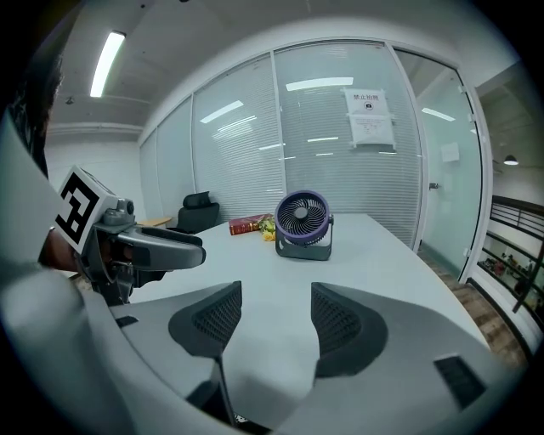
Q: Pick the farther one: the surface at (259,135) or the fan near (303,223). Reply in plain English.
A: Probably the surface at (259,135).
Q: Let me know the depth of the surface at (187,291). Answer in millimetres. Reply in plain English.
A: About 246 mm from the camera.
Q: Which one is closer up, the surface at (282,237) or the surface at (168,208)? Reply in plain English.
A: Closer: the surface at (282,237)
Q: How far back from the lens is the surface at (206,121) in millimetres? Reply in plain English.
A: It's 1125 mm away.
Q: The surface at (214,264) closer than the surface at (276,199)?
A: Yes.
Q: The fan near (303,223) and the surface at (259,135): distance in millimetres? Reply in plain English.
A: Just about 999 mm.
